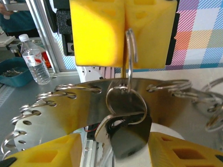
Give me the depth of pixel (x=206, y=68). A rough figure will do.

about 70 centimetres

For my depth test, please say which of pixel (x=91, y=78) and pixel (x=89, y=34) is the farther object.

pixel (x=91, y=78)

checking depth order, pixel (x=53, y=150) or pixel (x=188, y=34) nearer the camera?

pixel (x=53, y=150)

Distance of pixel (x=214, y=46) from the lens? A rough figure will do.

about 70 centimetres

Please report the distance between the lens and pixel (x=199, y=28). A rough figure will do.

about 65 centimetres

